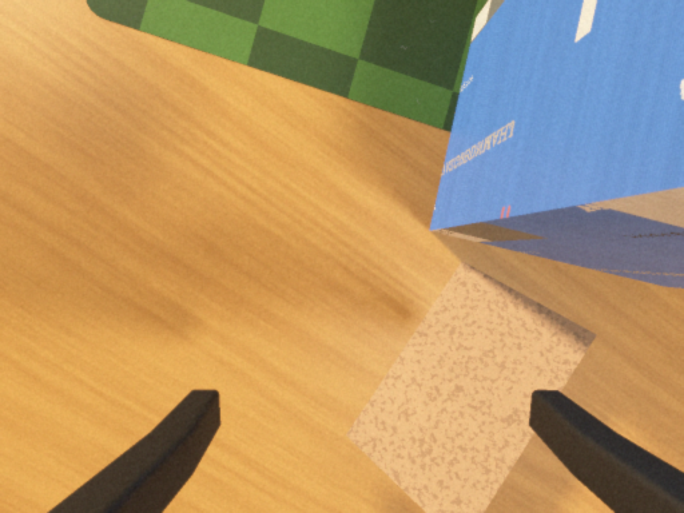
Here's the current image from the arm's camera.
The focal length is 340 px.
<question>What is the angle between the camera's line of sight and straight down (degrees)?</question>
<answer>6 deg</answer>
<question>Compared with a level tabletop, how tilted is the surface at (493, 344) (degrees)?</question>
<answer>32 deg</answer>
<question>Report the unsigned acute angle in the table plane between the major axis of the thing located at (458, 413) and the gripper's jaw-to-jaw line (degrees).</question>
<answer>56 deg</answer>
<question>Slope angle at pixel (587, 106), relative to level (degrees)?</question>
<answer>90 deg</answer>
